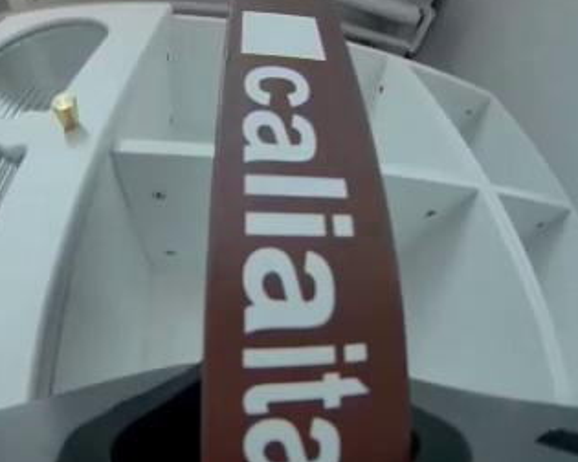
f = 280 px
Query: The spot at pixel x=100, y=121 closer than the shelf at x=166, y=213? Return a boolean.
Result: true
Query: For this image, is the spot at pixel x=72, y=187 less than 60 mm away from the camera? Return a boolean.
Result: false
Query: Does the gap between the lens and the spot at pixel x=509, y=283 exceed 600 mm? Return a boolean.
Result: false
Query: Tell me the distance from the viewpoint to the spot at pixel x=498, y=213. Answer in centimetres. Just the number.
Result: 28.6
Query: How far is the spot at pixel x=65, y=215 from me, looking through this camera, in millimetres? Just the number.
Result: 132
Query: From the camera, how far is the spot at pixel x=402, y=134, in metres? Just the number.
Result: 0.437
